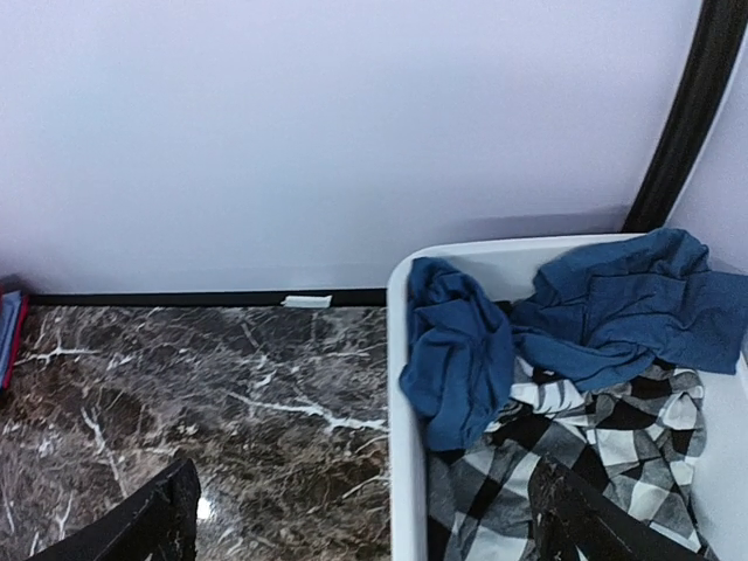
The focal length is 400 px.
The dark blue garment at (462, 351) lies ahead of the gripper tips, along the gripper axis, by 14.1 centimeters.
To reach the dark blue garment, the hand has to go right.
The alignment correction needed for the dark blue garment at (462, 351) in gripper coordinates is 6.1 centimeters to the right and 5.8 centimeters down.
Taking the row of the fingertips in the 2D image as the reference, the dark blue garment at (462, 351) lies above it.
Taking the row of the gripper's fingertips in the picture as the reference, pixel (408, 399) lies above it.
